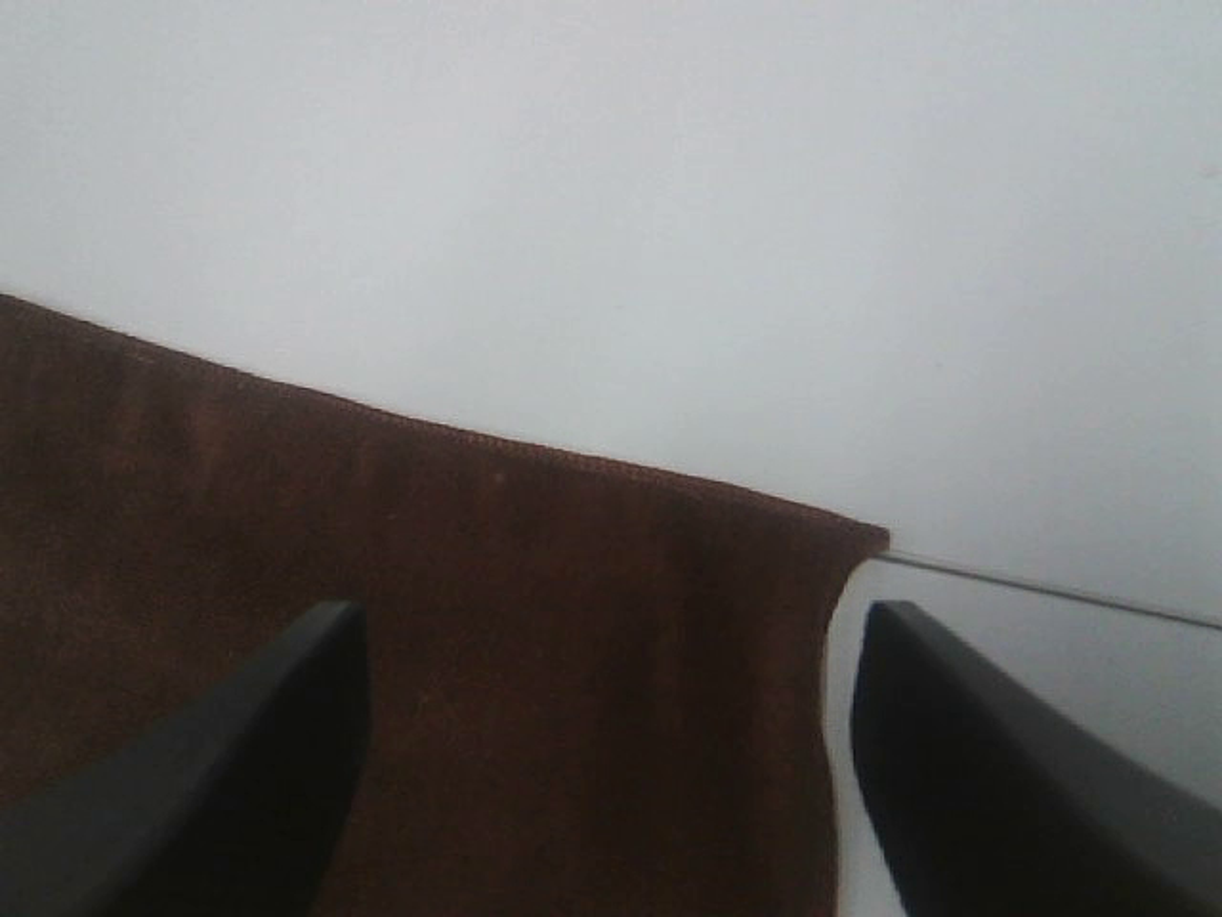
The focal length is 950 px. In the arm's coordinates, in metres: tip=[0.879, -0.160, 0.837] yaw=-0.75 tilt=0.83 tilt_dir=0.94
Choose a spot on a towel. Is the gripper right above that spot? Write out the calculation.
Towel: pixel (422, 610)
Spot straight below the gripper: (658, 764)
Gap right in the picture ≈ -0.052 m
Gap up in the picture ≈ 0.034 m
Picture right, in the arm's axes = (cos(yaw), sin(yaw)) = (cos(-0.75), sin(-0.75)) = (0.732, -0.682)
Picture up, in the arm's axes = (-sin(yaw), cos(yaw)) = (0.682, 0.732)
Move = gap right × picture right + gap up × picture up = -0.052 × (0.732, -0.682) + 0.034 × (0.682, 0.732) = (-0.015, 0.060) m
Target = tip + move = (0.879, -0.160) + (-0.015, 0.060) = (0.864, -0.100) m
Length of the move = √((-0.015)² + 0.060²) = 0.062 m
Lined up (within 0.02 m)? 0.062 ≥ 0.02, so no
